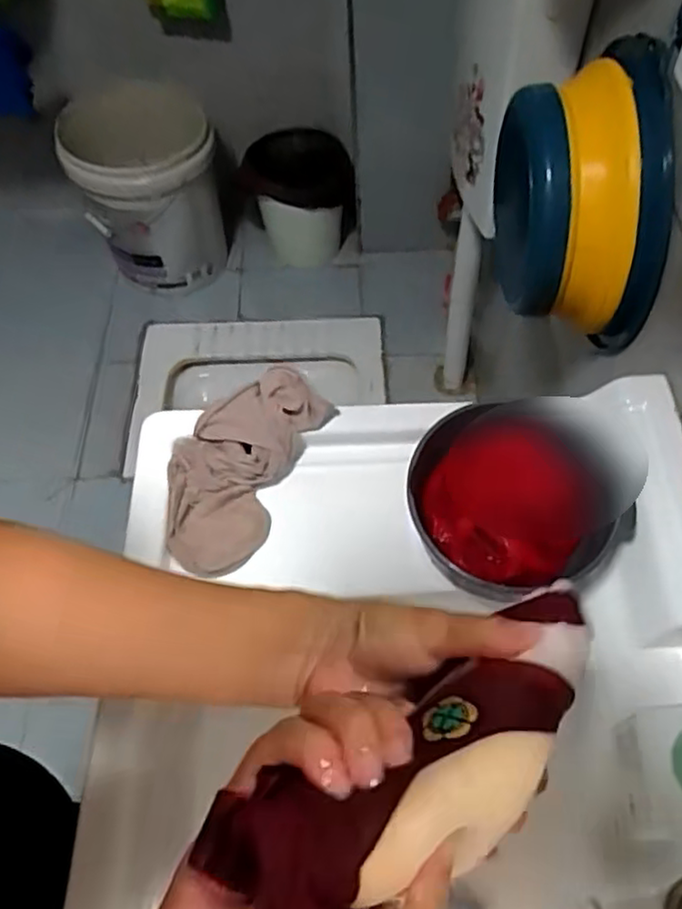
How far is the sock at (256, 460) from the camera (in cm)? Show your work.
Opposite edges: (293, 368), (181, 569)
Physical size ≈ 19.1 cm
Size in the image = sqrt((293 - 181)^2 + (569 - 368)^2) = 230 px
Focal length ≈ 680 px
Depth = focal length * physical size / size in the image = 680 * 19.1 / 230 = 56.5 cm
